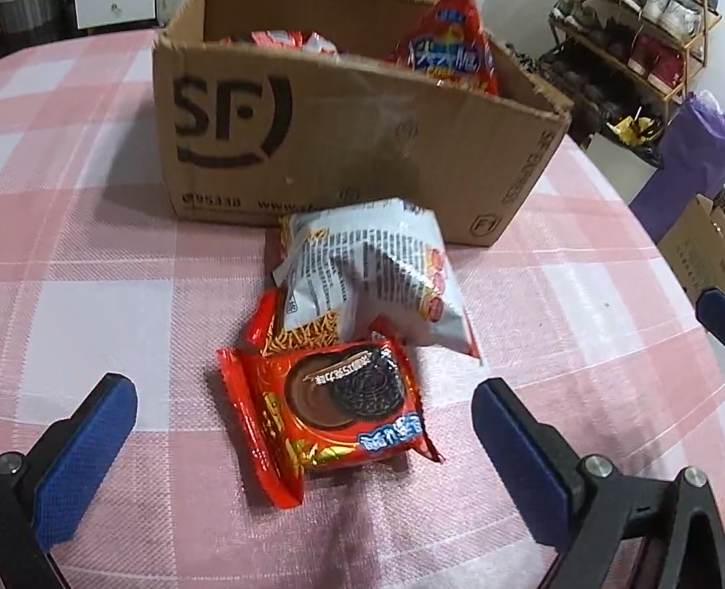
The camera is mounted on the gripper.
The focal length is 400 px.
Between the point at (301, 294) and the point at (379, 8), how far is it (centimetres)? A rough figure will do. 27 centimetres.
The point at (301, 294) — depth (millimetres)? 182 millimetres.
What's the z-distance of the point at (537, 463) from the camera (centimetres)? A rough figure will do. 8 centimetres.
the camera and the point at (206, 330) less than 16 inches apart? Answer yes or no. Yes.
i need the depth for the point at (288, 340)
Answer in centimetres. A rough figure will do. 18 centimetres.
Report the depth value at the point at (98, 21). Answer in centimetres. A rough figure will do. 132 centimetres.
